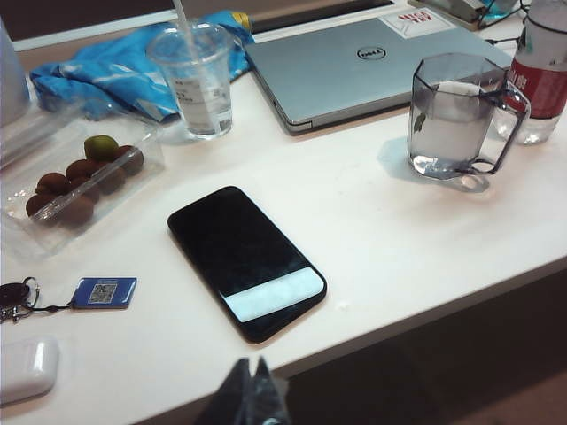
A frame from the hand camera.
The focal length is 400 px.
When swapping the black phone at (260, 278) and the bottle at (538, 70), which object travels toward the left of the frame: the black phone at (260, 278) or the bottle at (538, 70)? the bottle
If the silver laptop at (330, 75) slides left in the image, does the sideways gap between it and the bottle at (538, 70) get smaller? no
Would the lens need a shorter focus distance for the silver laptop at (330, 75) than for the black phone at (260, 278)? no
With y measured upward from the image's bottom edge, which of the black phone at (260, 278) or the bottle at (538, 70) comes first when sorting by y descending? the bottle
